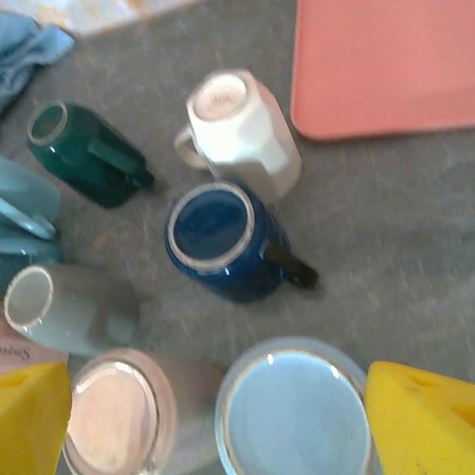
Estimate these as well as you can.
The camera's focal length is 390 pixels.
Prompt: is the wide light blue mug located at column 293, row 416 farther than 0.06 metres from the gripper fingertips, measured straight-line?
Response: Yep.

Prompt: To drag the navy mug located at column 218, row 237 across to the beige-pink mug located at column 116, row 416, does it go up or down in the image?
Response: down

Prompt: Which way must the beige-pink mug located at column 116, row 416 move to reach the navy mug located at column 218, row 237, left or right?
Response: right

